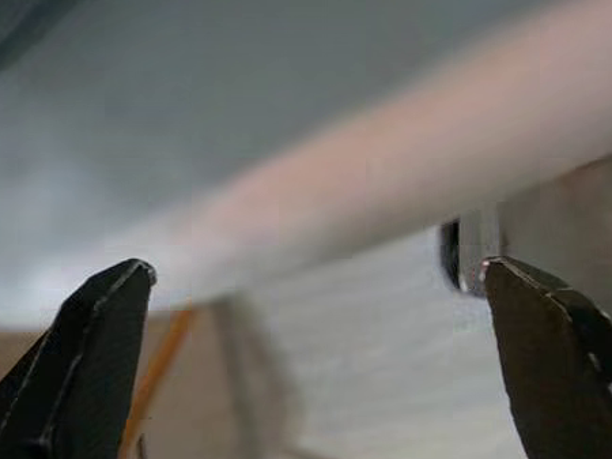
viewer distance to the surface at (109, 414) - 8.3 cm
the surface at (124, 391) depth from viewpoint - 9.1 cm
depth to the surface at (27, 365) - 7.3 cm
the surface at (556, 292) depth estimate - 8.7 cm
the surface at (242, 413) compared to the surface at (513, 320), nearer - The surface at (513, 320)
